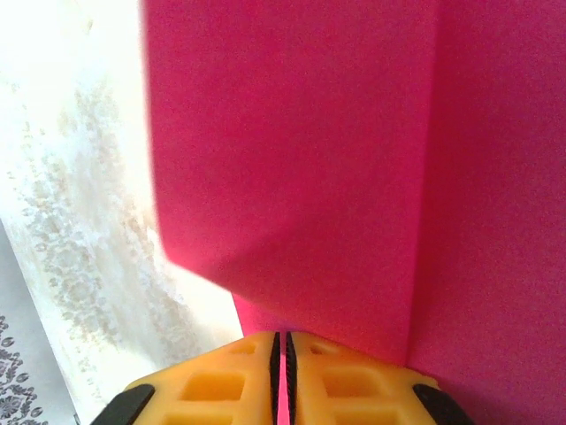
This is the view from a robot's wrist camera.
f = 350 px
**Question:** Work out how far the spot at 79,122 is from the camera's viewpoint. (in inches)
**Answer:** 6.2

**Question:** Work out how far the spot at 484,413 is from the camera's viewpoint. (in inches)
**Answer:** 2.5

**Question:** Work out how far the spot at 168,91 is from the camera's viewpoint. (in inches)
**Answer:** 3.9

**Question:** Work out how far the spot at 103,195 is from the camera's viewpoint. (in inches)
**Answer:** 6.4

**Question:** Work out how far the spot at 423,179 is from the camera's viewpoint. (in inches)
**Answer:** 2.3

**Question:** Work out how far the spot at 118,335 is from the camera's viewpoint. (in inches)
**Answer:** 8.7

